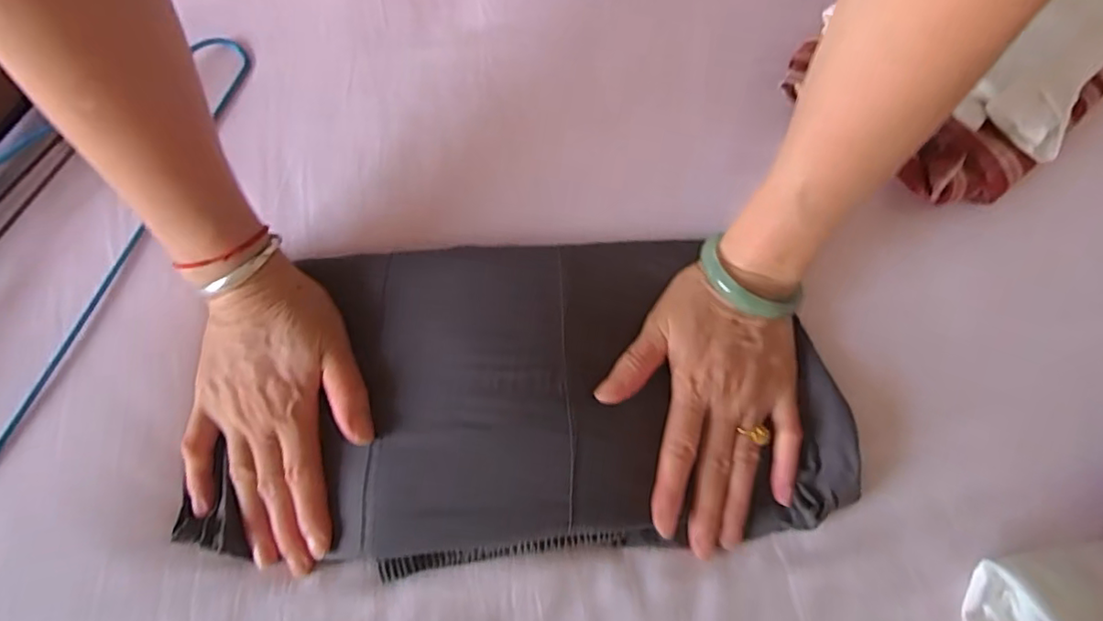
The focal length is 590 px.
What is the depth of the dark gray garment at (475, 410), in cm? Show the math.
Edge pixels: (177, 513), (861, 459)
Actual size ~ 41.0 cm
Size in the image = sqrt((861 - 177)**2 + (513 - 459)**2) = 686 px
Distance from the camera = focal length * actual size / size in the image = 590 * 41.0 / 686 = 35.3 cm
